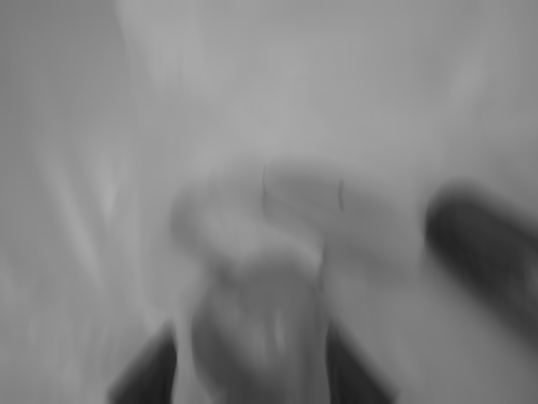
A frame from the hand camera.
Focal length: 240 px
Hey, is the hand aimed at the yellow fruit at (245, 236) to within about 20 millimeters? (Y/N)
Y

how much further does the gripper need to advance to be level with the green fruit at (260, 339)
9 millimeters

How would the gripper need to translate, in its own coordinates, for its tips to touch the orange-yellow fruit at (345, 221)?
Right: 72 millimeters, up: 1 millimeter, forward: 89 millimeters

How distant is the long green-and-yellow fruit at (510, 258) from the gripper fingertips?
171 millimeters

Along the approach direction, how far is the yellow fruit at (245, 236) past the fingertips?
85 millimeters

